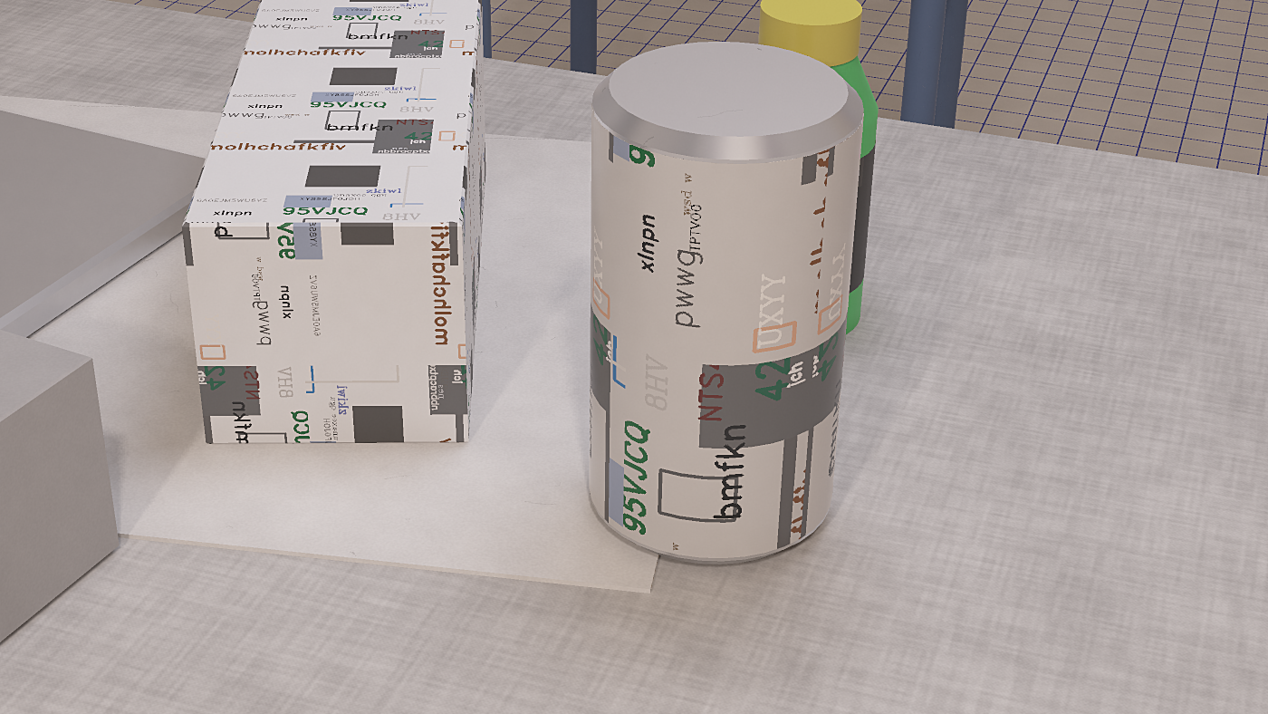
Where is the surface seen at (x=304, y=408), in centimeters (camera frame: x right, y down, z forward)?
(-9.2, 1.4, 55.8)

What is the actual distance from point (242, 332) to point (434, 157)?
7.4cm

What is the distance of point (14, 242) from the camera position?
0.641m

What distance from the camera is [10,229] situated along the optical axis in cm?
64.9

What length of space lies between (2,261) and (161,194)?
6.4 centimetres

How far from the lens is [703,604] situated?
19.95 inches

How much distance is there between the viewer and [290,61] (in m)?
0.624

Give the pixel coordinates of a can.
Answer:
[719, 295]

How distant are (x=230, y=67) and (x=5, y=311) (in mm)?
226

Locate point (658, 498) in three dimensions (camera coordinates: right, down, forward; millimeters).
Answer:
(6, 36, 508)

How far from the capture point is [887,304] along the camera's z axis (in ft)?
2.109

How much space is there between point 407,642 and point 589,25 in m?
1.632

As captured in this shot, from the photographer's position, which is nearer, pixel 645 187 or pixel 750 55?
pixel 645 187

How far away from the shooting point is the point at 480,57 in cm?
66.9

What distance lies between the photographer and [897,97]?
2485mm

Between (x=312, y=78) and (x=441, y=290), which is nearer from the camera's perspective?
(x=441, y=290)

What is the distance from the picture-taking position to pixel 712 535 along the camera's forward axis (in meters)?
0.509

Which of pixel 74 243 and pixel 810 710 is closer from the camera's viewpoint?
pixel 810 710
